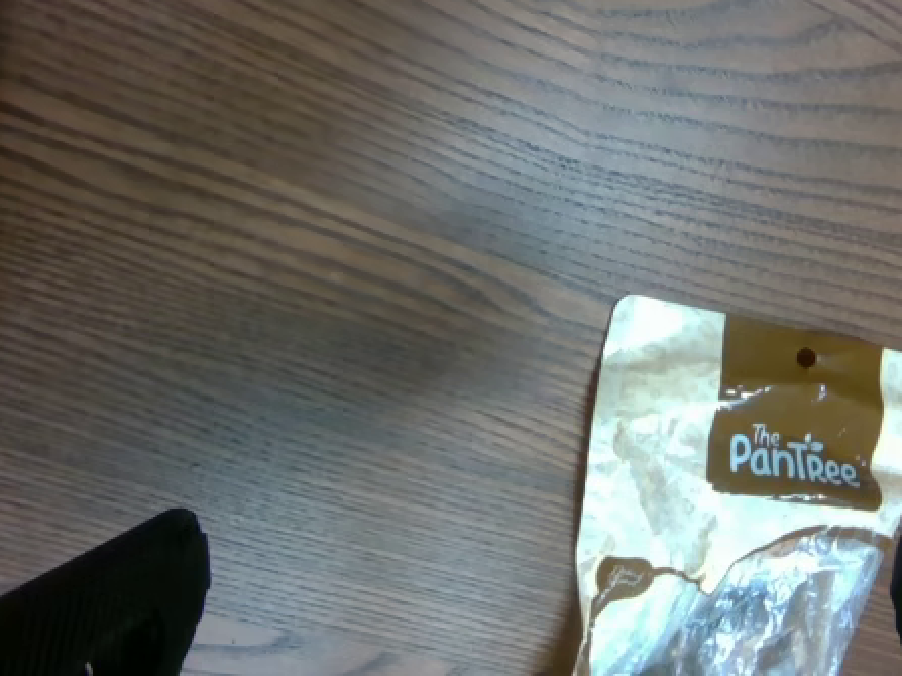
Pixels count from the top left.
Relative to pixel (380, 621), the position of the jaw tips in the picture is higher.
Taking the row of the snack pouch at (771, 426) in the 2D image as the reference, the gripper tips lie below it.
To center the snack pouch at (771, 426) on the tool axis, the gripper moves 9.2 centimetres to the right and 8.0 centimetres down.
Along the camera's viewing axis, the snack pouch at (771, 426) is 25.6 centimetres out.
